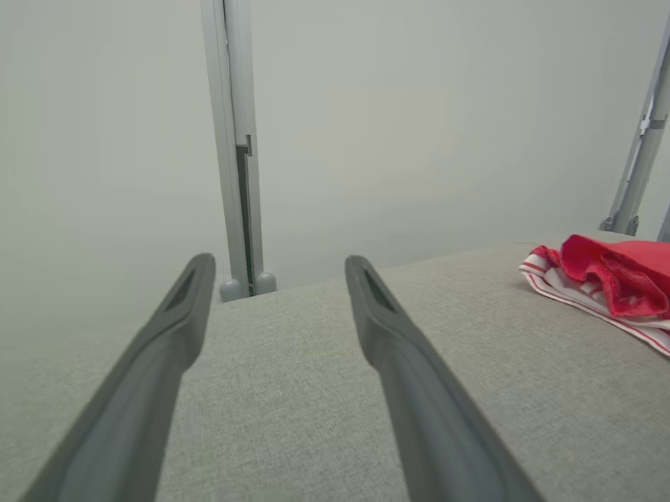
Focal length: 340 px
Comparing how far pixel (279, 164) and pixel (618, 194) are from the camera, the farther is pixel (618, 194).
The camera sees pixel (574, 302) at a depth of 34.8 cm.
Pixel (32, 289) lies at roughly 48.3 cm from the camera.
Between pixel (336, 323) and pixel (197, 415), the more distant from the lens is pixel (336, 323).
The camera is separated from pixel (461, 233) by 82.8 cm.
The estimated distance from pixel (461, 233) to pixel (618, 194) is 52.2 cm.
